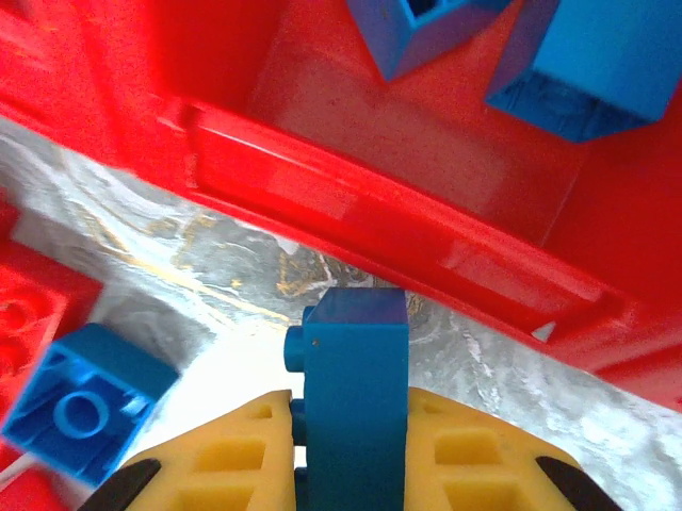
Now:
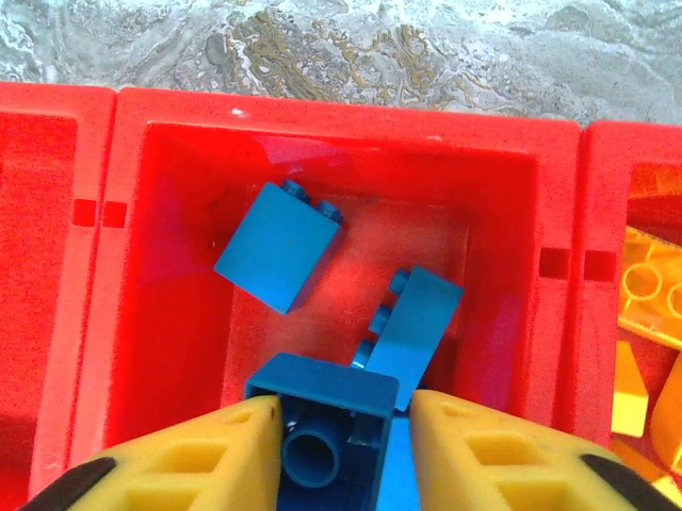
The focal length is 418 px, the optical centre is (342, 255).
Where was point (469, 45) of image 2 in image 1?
out of view
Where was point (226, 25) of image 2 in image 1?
out of view
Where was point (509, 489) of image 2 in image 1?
on the gripper
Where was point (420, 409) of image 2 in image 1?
on the gripper
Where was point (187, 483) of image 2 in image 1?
on the gripper
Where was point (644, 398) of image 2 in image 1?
out of view
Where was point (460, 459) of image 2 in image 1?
on the gripper
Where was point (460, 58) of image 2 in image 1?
out of view
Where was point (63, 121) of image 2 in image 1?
out of view
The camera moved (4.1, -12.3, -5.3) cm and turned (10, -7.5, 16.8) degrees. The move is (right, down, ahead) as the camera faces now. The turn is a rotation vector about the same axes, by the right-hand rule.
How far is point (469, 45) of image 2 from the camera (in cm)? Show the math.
Same point in image 1: out of view, so can't triangulate
Estimated depth ≈ 18.0 cm
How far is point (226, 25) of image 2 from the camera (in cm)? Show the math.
Same point in image 1: out of view, so can't triangulate
Estimated depth ≈ 19.2 cm
